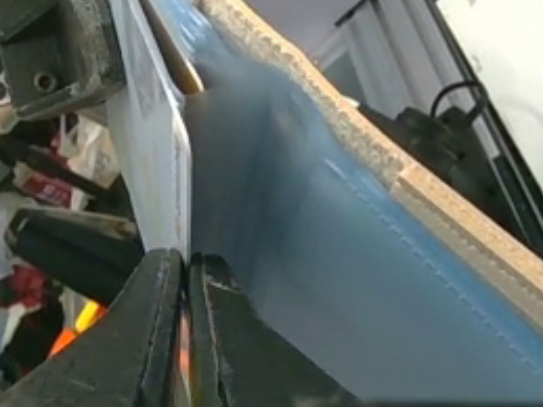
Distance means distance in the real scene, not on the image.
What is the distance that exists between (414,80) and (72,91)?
0.558 meters

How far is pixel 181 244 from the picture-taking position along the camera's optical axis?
13.8 centimetres

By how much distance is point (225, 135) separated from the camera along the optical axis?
13.6cm

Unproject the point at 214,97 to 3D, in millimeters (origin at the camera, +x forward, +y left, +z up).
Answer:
(134, 9, 17)

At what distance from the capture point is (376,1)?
0.813 meters

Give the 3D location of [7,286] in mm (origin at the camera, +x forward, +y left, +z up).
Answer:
(2708, 882, -276)

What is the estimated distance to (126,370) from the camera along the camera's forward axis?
8.8 cm

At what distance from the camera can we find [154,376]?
0.291 ft

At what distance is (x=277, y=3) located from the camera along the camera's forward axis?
0.813 m

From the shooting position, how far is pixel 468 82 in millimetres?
682

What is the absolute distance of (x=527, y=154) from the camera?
622mm

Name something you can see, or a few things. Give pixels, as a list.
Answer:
- light blue inner panel (374, 233)

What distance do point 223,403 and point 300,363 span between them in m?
0.015
